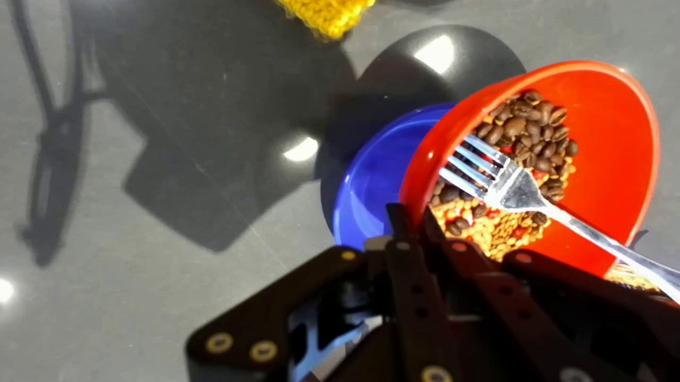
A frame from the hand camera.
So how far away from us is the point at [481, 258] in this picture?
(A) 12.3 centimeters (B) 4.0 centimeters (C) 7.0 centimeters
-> (A) 12.3 centimeters
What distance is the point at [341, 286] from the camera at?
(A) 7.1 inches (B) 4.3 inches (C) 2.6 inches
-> (B) 4.3 inches
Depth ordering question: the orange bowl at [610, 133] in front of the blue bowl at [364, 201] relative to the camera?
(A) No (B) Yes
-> (B) Yes
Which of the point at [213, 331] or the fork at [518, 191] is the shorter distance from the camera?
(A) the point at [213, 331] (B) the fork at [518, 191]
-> (A) the point at [213, 331]
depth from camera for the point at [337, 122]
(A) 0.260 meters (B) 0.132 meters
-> (A) 0.260 meters
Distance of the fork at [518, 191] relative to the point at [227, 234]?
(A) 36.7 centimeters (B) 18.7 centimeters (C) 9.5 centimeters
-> (B) 18.7 centimeters
